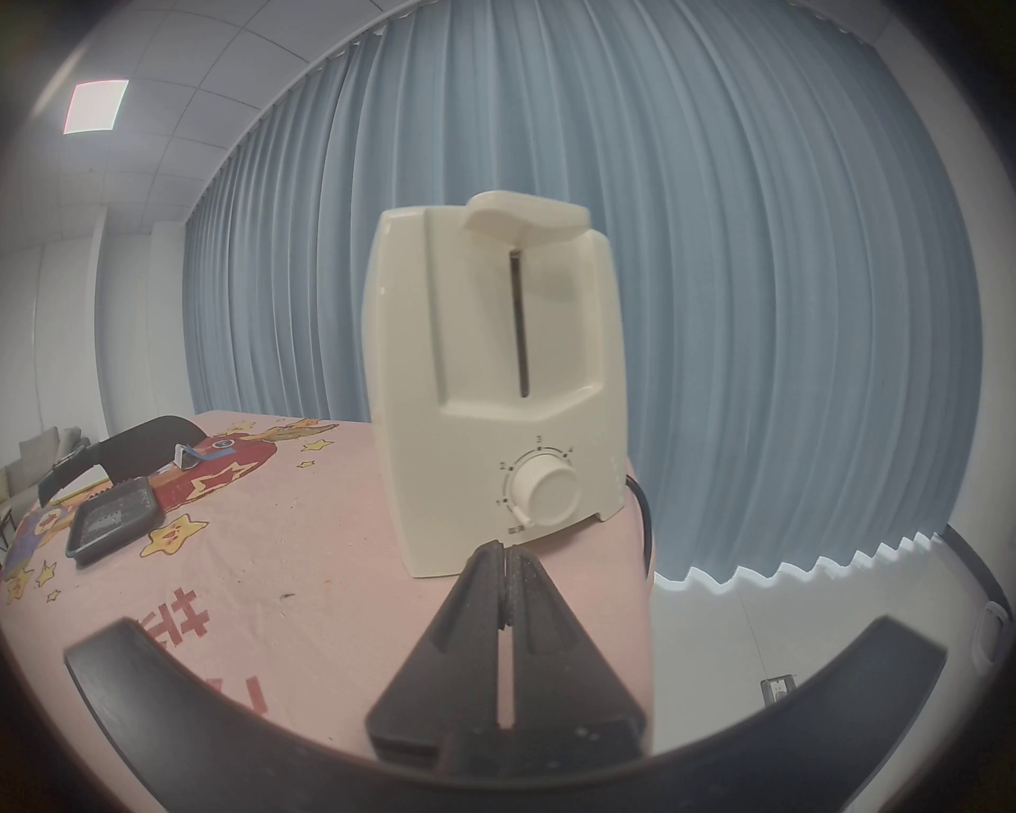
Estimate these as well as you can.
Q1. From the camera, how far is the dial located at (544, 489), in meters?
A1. 0.110 m

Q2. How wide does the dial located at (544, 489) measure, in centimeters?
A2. 3.1 cm

